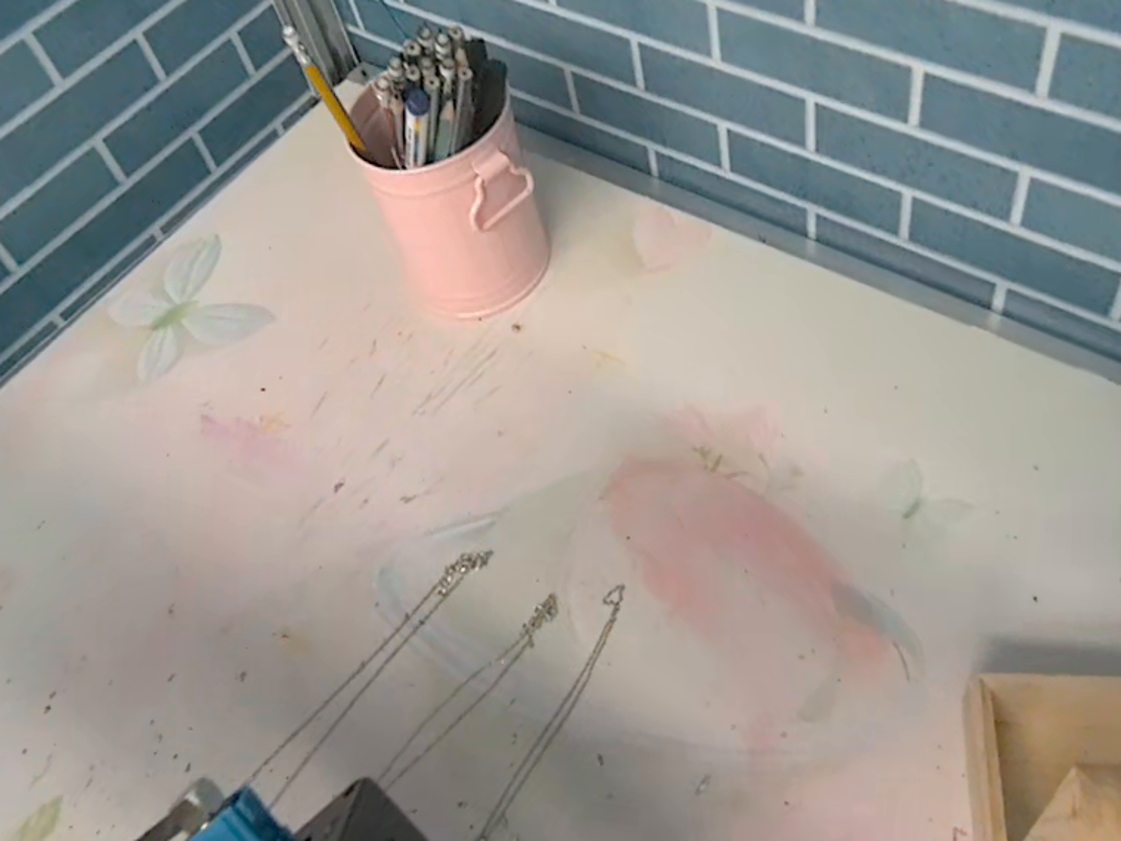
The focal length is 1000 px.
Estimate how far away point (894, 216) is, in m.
0.587
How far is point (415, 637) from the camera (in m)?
0.500
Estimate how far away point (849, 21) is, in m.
0.513
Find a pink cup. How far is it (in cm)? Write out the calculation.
Pixel: (457, 209)
Endpoints: (396, 248), (533, 194)
Size in the image = √((533 - 396)² + (248 - 194)²) = 147 px
Physical size ≈ 8.4 cm
Distance = focal length · physical size / size in the image = 1000 · 8.4 / 147 = 57.1 cm
